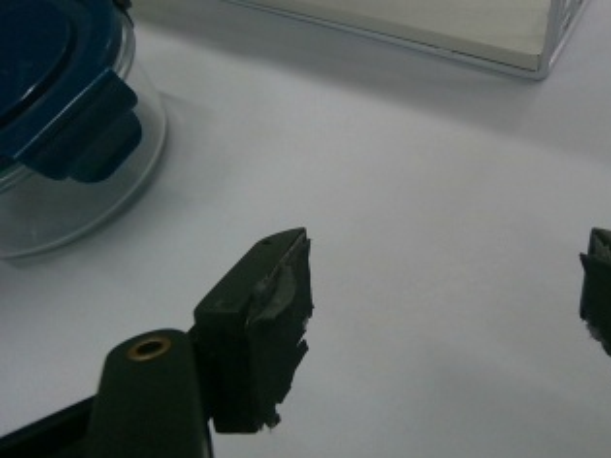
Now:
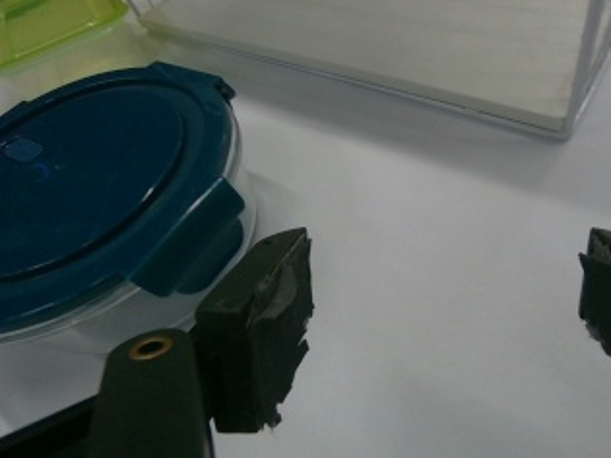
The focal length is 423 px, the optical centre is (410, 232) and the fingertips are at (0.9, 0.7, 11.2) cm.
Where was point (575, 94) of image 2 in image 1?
[550, 29]
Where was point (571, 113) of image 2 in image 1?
[547, 50]
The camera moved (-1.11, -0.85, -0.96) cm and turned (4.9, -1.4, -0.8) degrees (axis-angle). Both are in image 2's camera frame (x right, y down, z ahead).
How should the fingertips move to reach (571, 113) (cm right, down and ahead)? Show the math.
Match in image 1: (547, 50)
Lens distortion: small
Without the rotation = (547, 50) rotated by (-4.9, 1.4, 0.8) degrees = (556, 92)
Shift in y = 92 − 113 = -21 px
Pixels from centre = 92 − 232 = -140 px
Depth = (focal length × move down − pixels from centre × move ahead) / shift = (423 × (-0.85) − (-140) × (-0.96)) / (-21) = (-359.55 − 134.4) / (-21) = -493.95 / (-21) = 23.5 cm
Right of the camera = (x − centre x) × depth / focal length = (571 − 410) × 23.5 / 423 = 8.9 cm
Down from the camera = (y − centre y) × depth / focal length = (113 − 232) × 23.5 / 423 = -6.6 cm
From the fingertips = (right, down, depth) − fingertips = (8.9, -6.6, 23.5) − (0.9, 0.7, 11.2) = (8.0, -7.3, 12.3) cm
If I closed now, would that point be between the fingertips? no
